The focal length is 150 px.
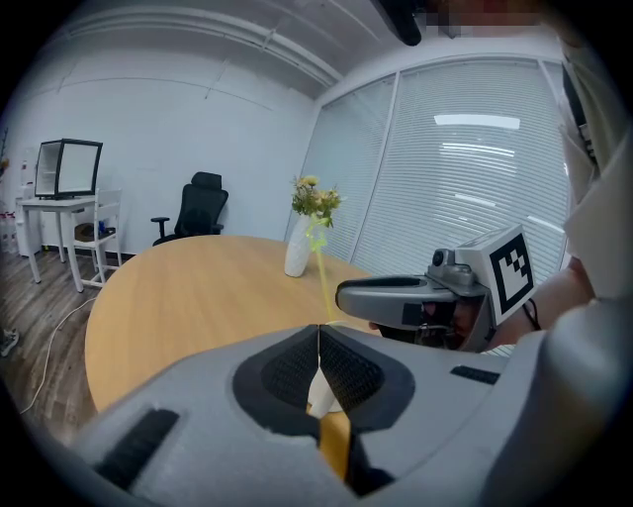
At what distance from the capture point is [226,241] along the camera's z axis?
2.089ft

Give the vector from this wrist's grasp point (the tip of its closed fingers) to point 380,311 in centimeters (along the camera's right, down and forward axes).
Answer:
(4.5, -0.4, 0.5)

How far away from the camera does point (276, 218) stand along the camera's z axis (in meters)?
1.89

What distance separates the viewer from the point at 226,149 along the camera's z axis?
4.573ft

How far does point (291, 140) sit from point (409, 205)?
1.73 m

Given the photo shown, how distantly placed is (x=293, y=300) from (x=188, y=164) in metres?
2.00

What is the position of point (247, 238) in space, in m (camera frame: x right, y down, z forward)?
(-0.388, -0.082, 0.791)

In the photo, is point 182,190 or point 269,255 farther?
point 182,190

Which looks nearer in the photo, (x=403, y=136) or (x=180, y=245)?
(x=180, y=245)

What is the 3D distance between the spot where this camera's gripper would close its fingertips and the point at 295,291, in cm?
31.0

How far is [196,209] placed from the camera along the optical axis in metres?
1.33

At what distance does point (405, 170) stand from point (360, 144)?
0.51m

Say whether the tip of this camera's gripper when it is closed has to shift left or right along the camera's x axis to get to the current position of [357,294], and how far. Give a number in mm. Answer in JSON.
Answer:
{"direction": "right", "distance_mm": 29}

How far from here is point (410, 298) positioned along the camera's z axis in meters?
0.10

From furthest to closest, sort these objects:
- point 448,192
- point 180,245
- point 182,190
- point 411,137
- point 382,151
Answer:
point 182,190 > point 382,151 > point 411,137 > point 448,192 > point 180,245

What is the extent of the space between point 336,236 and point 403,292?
1.12 metres

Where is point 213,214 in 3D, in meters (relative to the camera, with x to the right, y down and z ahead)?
(-1.135, -0.421, 1.417)

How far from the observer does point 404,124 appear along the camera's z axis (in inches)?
29.85

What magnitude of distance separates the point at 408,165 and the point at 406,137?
22.9 centimetres

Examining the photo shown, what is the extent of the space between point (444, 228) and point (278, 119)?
2166 mm

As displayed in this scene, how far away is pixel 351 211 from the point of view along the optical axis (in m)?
1.10

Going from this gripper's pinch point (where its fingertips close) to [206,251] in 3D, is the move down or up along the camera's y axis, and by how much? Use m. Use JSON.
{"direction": "up", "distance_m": 0.060}

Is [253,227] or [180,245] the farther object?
[253,227]

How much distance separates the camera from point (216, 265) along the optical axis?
396 mm

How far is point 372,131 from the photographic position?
0.96 meters

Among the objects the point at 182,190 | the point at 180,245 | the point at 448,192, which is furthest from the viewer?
the point at 182,190

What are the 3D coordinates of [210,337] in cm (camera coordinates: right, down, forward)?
(-16.8, 13.3, 18.7)
